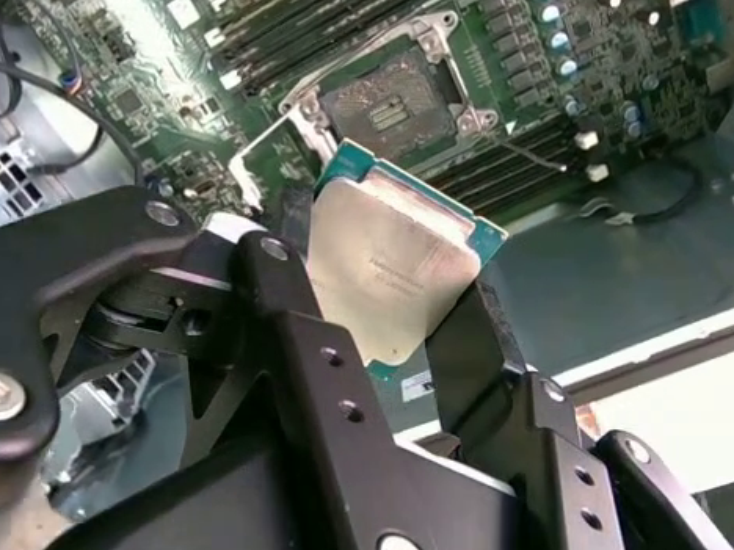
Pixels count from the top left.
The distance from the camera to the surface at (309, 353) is 3 in.
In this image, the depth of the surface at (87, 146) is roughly 14 in.
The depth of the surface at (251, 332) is 4 in.
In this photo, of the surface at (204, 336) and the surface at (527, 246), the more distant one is the surface at (527, 246).
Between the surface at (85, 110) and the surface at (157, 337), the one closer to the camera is the surface at (157, 337).
